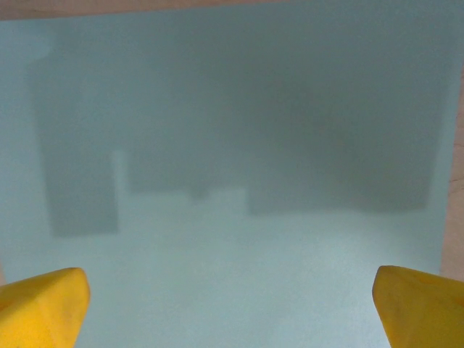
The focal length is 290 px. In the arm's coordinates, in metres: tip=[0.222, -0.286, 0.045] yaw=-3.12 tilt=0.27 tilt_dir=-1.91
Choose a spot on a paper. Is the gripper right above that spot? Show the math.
Paper: pixel (232, 109)
Going straight down, the gripper lands at: (222, 243)
Gap right in the picture ≈ 0.003 m
Gap up in the picture ≈ 0.056 m
Picture right, in the arm's axes = (cos(yaw), sin(yaw)) = (cos(-3.12), sin(-3.12)) = (-1.000, -0.022)
Picture up, in the arm's axes = (-sin(yaw), cos(yaw)) = (0.022, -1.000)
Move = gap right × picture right + gap up × picture up = 0.003 × (-1.000, -0.022) + 0.056 × (0.022, -1.000) = (-0.002, -0.056) m
Goal = tip + move = (0.222, -0.286) + (-0.002, -0.056) = (0.220, -0.342) m
Length of the move = √((-0.002)² + (-0.056)²) = 0.056 m
Lined up (within 0.02 m)? 0.056 ≥ 0.02, so no
